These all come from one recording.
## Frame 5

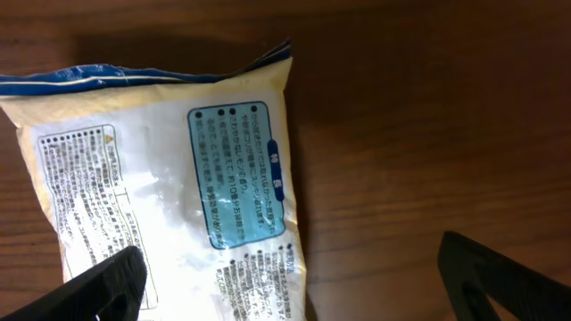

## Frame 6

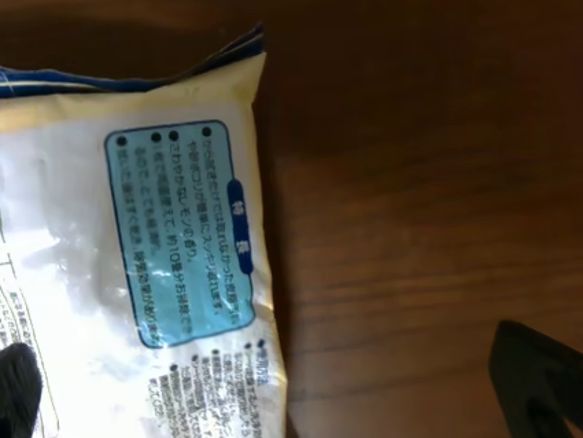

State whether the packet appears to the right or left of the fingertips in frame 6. Left
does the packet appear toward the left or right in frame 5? Left
